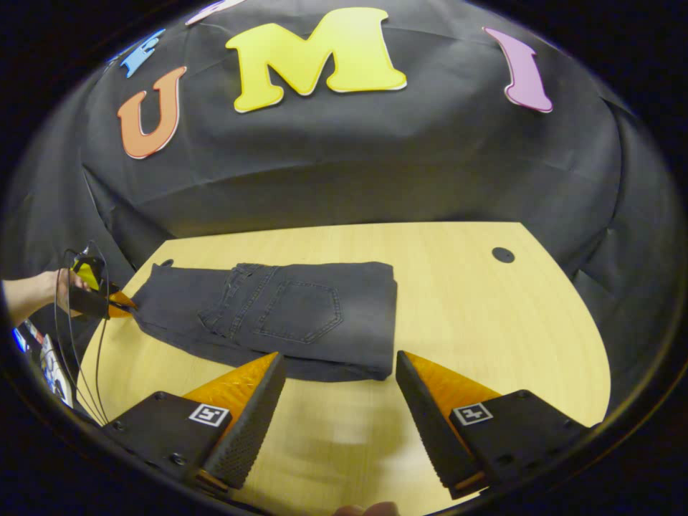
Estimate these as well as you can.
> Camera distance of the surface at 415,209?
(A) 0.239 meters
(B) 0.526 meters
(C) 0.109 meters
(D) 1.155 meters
B
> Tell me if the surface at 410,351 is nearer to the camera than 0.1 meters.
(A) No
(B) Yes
A
